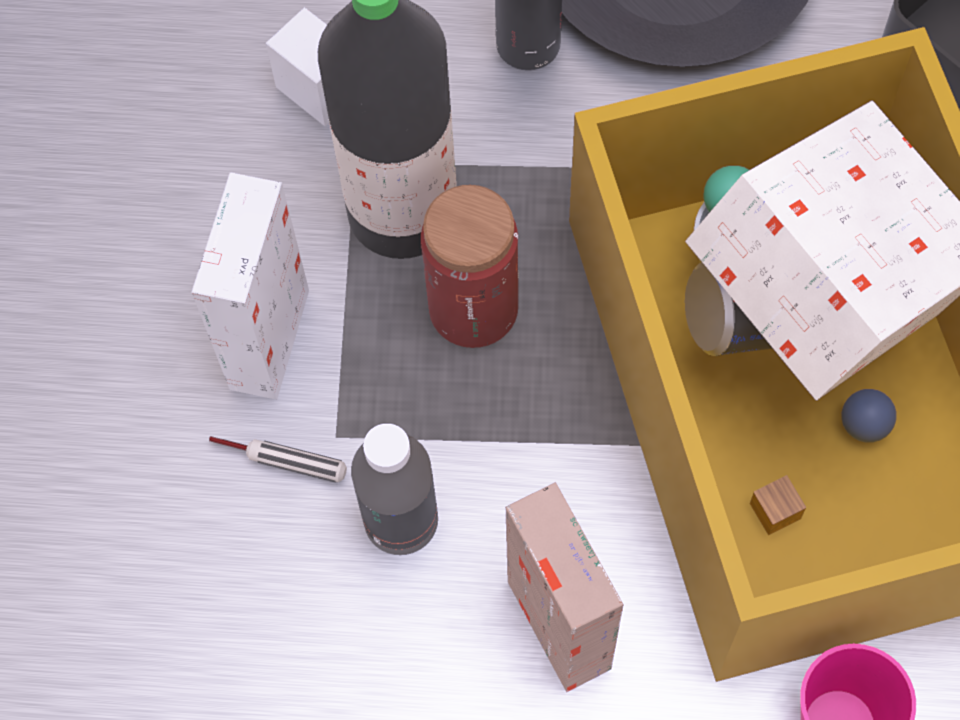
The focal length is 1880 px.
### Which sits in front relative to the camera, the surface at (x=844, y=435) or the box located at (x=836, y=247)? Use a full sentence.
Between the surface at (x=844, y=435) and the box located at (x=836, y=247), the one more in the foreground is the box located at (x=836, y=247).

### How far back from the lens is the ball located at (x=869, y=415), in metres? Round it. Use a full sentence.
Looking through the camera, the ball located at (x=869, y=415) is about 1.4 meters away.

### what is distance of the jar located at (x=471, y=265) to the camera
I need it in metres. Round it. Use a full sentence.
The jar located at (x=471, y=265) has a depth from the camera of 1.3 meters.

